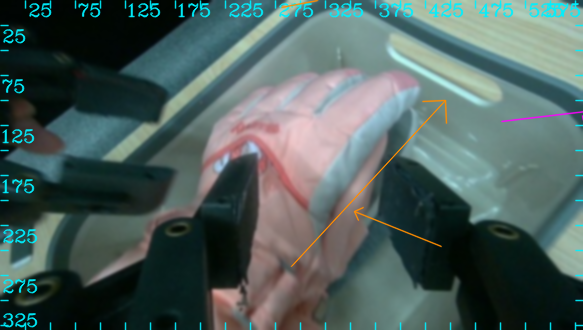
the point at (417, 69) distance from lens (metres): 0.209
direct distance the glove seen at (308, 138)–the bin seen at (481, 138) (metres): 0.146
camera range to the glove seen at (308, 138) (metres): 0.135
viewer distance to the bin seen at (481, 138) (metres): 0.208
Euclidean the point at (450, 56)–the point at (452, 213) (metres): 0.147
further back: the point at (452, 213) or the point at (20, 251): point at (20, 251)
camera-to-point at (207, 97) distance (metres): 0.199
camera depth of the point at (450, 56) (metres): 0.180
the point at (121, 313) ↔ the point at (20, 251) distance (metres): 0.324
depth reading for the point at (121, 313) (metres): 0.061
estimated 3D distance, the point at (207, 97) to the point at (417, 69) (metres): 0.147
